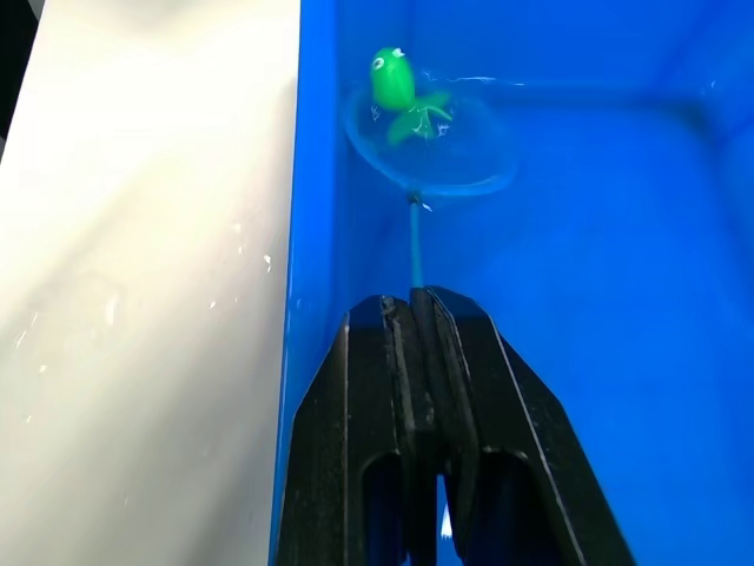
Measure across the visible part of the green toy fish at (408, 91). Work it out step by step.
Actual size ≈ 3.6 cm
Edge pixels: (394, 48), (425, 139)
Size in pixels = √((425 − 394)² + (139 − 48)²) = 96 px
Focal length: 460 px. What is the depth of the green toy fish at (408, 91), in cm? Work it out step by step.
Distance from the camera = focal length × actual size / size in pixels = 460 × 3.6 / 96 = 17.2 cm
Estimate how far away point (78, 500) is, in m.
0.16
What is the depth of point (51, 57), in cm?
24.8
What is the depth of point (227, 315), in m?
0.19
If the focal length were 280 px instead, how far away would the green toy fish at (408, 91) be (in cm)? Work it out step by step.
Distance from the camera = focal length × actual size / size in pixels = 280 × 3.6 / 96 = 10.5 cm
